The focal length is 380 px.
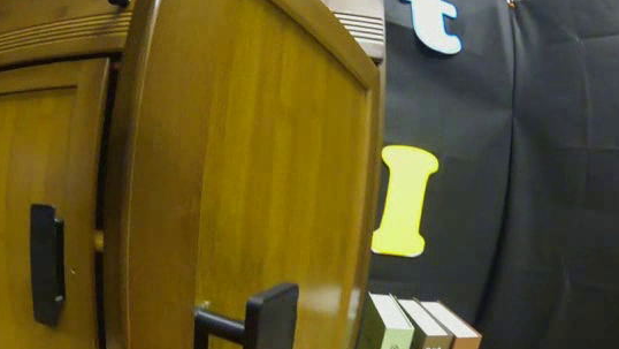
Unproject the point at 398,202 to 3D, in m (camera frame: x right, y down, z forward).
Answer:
(0.242, 0.079, 0.977)

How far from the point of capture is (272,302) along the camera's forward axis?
11.6 centimetres

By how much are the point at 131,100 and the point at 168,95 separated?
0.56 inches

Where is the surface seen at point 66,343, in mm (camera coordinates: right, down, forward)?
(-284, 219, 320)

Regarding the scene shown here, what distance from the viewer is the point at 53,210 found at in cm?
29.7

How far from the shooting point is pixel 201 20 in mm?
127

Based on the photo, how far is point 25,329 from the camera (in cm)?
31.4

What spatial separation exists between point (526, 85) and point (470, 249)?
1.977ft

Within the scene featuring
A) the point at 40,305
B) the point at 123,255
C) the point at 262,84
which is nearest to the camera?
the point at 123,255

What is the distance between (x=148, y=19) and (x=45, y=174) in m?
0.326

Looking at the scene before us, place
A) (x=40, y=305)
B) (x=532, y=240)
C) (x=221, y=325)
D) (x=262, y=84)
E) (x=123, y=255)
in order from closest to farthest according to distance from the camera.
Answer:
1. (x=123, y=255)
2. (x=221, y=325)
3. (x=262, y=84)
4. (x=40, y=305)
5. (x=532, y=240)

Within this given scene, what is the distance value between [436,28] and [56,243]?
1091mm

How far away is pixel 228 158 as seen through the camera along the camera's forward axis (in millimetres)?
157

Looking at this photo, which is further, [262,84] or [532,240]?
[532,240]

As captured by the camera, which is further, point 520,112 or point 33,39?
point 520,112

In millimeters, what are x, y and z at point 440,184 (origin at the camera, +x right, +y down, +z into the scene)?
(363, 23, 981)

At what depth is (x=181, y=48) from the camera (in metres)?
0.118

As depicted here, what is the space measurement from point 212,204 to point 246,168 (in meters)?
0.031

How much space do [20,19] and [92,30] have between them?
0.445 ft

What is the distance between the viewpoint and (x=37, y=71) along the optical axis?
1.083 feet

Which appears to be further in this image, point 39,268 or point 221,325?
point 39,268

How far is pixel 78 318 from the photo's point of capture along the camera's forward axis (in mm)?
325

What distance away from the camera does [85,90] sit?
1.109ft
